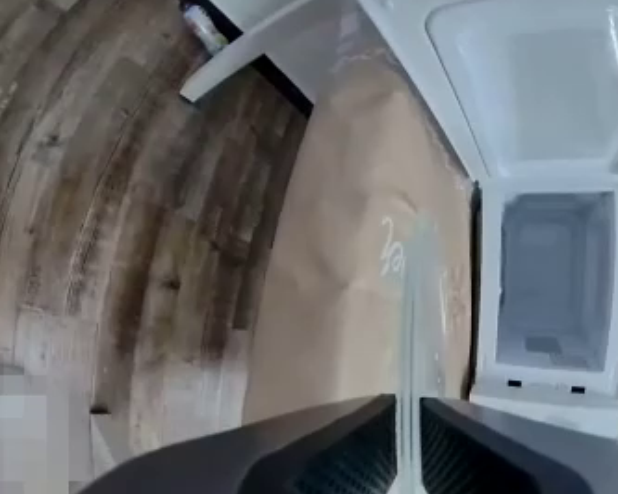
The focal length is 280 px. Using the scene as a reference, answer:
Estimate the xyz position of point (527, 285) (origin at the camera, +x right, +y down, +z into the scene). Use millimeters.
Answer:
(495, 84, 507)

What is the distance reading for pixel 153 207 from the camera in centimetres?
75.1

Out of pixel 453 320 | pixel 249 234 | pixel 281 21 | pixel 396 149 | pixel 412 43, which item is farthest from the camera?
pixel 249 234

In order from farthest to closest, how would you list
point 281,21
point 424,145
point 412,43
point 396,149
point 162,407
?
point 162,407 → point 281,21 → point 424,145 → point 396,149 → point 412,43

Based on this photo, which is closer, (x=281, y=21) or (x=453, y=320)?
(x=453, y=320)

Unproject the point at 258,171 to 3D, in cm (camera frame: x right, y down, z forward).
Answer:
(-17.3, -25.1, 97.9)

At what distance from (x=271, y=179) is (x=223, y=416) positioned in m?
0.805

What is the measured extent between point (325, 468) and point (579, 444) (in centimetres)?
7.1

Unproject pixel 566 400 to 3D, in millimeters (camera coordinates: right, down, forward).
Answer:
(354, 226, 253)

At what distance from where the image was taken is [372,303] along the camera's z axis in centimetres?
16.5

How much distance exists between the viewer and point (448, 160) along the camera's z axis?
0.946 ft

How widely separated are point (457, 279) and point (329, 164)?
25.2 cm

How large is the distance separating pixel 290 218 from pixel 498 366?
0.398 m

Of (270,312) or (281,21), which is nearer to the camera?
(270,312)

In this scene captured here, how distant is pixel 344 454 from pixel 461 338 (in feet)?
1.156

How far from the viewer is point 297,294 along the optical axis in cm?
16.6

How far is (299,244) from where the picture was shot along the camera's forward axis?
174mm

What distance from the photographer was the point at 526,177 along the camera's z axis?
0.301 m

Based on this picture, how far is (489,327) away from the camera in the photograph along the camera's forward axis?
14.34 inches

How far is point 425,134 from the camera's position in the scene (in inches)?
9.14

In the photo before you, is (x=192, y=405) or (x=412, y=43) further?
(x=192, y=405)

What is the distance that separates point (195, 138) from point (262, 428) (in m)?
0.884

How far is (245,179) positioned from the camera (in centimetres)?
94.7
